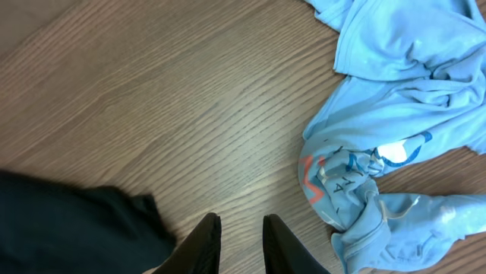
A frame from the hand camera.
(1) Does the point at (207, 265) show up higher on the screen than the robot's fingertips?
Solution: No.
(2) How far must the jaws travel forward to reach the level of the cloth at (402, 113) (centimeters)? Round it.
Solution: Roughly 20 cm.
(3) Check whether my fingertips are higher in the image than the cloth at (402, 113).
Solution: No.
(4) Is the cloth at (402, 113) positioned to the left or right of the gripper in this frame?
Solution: Right, judging by the image.
